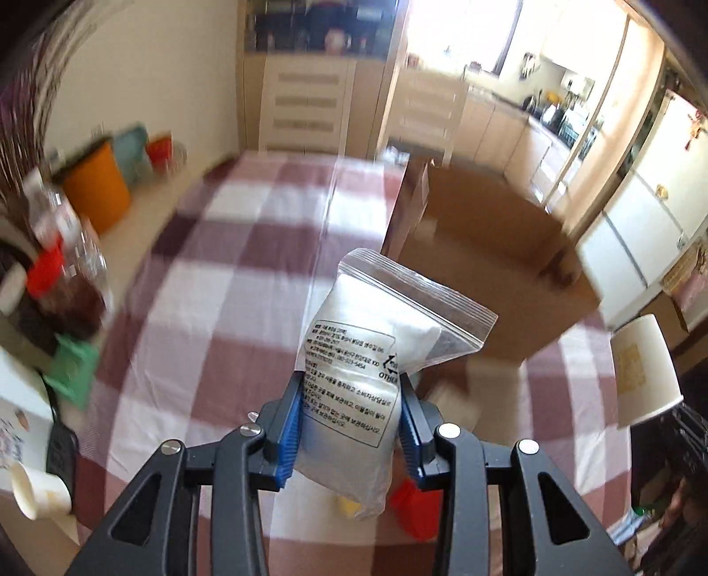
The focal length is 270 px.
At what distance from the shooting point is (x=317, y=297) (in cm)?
34.2

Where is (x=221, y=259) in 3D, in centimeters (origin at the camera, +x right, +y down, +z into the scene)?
(-18.0, -5.6, 34.6)

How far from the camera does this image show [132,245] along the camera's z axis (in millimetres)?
331

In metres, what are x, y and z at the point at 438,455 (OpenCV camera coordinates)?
(0.028, 0.049, 0.072)

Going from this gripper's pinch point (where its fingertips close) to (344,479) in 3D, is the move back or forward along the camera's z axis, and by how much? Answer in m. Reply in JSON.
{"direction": "back", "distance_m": 0.031}

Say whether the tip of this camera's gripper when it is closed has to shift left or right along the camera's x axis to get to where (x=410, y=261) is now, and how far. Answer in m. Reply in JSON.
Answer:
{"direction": "right", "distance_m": 0.049}

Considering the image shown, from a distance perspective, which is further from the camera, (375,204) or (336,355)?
(375,204)

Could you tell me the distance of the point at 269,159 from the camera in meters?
0.512

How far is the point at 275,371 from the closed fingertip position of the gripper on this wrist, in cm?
17.4

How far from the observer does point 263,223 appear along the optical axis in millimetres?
400

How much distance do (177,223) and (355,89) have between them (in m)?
0.884

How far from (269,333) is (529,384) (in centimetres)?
36.6

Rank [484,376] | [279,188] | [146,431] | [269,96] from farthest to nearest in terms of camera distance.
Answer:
[269,96], [279,188], [484,376], [146,431]

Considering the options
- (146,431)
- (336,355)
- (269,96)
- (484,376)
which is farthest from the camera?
(269,96)

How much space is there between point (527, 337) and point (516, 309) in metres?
0.070

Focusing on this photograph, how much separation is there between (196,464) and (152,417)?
0.243 meters

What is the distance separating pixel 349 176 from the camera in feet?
1.701

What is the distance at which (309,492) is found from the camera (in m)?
0.214

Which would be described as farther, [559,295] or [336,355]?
[559,295]

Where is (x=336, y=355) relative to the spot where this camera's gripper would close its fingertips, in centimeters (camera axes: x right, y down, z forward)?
(-0.6, -1.2, -2.4)

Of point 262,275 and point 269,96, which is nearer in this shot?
point 262,275

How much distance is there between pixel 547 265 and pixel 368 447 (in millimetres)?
335

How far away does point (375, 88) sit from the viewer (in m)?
0.830

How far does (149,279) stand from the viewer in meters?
0.305

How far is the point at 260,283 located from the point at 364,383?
0.894 ft

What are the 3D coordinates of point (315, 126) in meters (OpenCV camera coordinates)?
(-0.142, -0.690, 0.926)

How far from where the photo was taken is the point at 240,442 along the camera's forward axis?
6.9 cm
